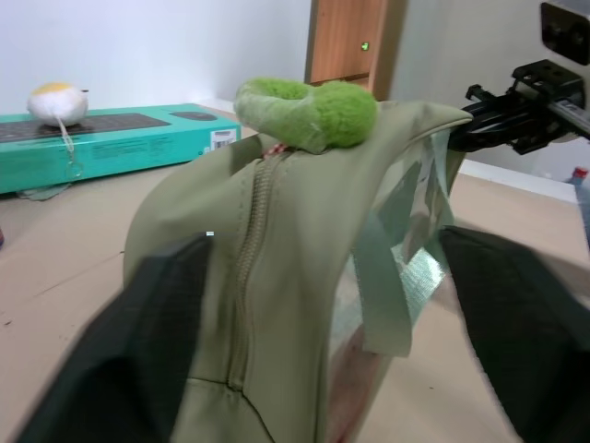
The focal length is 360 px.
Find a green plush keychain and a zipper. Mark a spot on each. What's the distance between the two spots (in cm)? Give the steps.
Green plush keychain: at (312, 119), depth ≈ 11.6 cm
Zipper: at (265, 171), depth ≈ 11.3 cm
Gap in the image plane ≈ 2.2 cm
Depth gap = 11.6 − 11.3 = 0.3 cm
Distance = √(gap in the image plane² + depth gap²) = √(2.2² + 0.3²) = 2.2 cm
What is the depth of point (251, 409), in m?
0.120
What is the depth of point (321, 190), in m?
0.106
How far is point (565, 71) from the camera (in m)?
0.247
